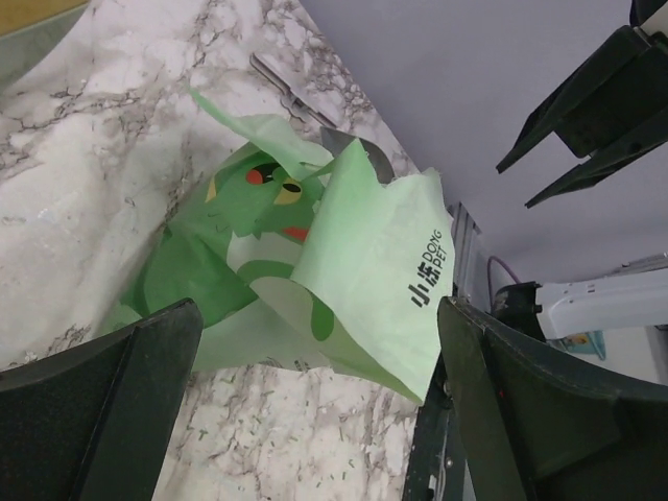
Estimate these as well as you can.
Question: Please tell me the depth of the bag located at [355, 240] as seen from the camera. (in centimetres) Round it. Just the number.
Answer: 20

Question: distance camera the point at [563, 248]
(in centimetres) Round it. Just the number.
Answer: 82

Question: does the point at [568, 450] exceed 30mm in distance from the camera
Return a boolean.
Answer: true

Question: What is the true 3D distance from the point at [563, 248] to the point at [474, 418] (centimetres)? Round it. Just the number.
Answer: 83

